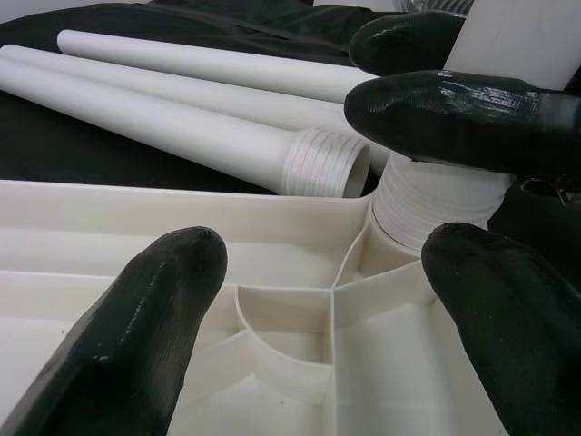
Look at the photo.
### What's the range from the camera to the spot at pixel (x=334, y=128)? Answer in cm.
24.6 centimeters or so.

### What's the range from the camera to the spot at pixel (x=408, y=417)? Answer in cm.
14.3 centimeters or so.

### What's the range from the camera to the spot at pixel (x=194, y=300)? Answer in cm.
7.9 centimeters or so.

